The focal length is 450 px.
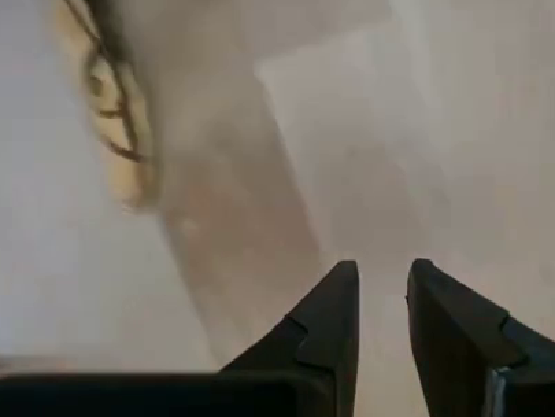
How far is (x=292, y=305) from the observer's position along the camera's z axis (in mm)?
152

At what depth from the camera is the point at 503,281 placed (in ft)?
0.46

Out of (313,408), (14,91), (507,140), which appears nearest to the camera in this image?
(313,408)

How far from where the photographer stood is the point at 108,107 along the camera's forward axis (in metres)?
0.15

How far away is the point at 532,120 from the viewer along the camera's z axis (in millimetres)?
134

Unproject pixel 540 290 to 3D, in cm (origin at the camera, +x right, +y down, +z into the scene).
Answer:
(8.9, 2.8, 13.9)

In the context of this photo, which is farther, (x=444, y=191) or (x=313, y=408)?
(x=444, y=191)

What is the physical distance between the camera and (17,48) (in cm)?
15.5

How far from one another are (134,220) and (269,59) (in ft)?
0.23

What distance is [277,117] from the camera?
145 mm

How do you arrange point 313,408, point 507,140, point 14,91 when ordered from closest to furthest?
point 313,408 < point 507,140 < point 14,91

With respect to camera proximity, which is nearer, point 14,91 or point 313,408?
point 313,408

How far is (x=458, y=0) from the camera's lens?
0.13m

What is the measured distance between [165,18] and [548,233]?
5.61 inches

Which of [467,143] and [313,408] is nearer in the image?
[313,408]

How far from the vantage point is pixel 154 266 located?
0.516ft

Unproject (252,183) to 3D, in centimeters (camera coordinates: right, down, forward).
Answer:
(-0.8, -0.8, 14.9)

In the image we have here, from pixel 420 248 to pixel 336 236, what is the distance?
0.03m

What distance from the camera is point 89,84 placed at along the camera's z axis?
0.15 metres

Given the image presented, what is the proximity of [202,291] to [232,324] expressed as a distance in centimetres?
1.5

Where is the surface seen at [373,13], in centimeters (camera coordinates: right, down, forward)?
(3.0, -6.1, 13.7)

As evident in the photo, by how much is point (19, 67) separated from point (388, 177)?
124 mm

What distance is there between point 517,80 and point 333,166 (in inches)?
2.55
